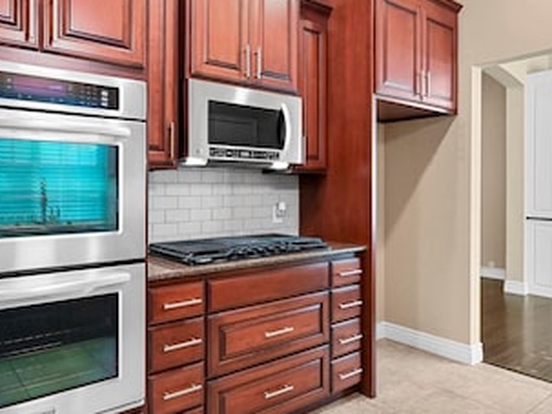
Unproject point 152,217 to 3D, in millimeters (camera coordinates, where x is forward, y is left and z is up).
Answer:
(2928, 766, -63)

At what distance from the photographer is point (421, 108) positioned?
343 cm

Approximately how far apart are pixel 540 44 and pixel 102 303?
10.7ft

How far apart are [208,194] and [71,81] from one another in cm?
144

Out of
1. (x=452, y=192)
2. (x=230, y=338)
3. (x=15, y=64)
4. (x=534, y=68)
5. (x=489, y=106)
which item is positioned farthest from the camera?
(x=489, y=106)

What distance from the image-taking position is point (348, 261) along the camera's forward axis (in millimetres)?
3017

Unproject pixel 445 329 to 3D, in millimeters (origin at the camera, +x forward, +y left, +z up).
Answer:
(3815, -1412, -1004)

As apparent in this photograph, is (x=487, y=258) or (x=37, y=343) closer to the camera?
(x=37, y=343)

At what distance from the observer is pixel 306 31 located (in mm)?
3190

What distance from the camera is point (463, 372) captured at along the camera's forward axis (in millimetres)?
3487

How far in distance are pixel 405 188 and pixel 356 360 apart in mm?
1668

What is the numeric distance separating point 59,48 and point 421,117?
9.64ft

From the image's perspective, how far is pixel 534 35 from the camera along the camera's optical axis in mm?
3201

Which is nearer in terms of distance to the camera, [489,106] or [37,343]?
[37,343]

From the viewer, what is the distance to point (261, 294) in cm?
257

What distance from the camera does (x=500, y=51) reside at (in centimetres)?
340

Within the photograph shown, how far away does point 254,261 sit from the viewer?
252 centimetres

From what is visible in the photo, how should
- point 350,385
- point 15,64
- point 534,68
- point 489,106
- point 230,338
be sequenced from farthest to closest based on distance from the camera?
point 489,106, point 534,68, point 350,385, point 230,338, point 15,64

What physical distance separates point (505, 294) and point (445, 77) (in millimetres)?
3576

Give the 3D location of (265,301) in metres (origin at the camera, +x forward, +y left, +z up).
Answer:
(2.59, 0.05, -0.52)

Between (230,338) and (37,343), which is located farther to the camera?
(230,338)

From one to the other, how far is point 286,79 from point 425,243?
194cm

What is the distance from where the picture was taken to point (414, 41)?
3.33m
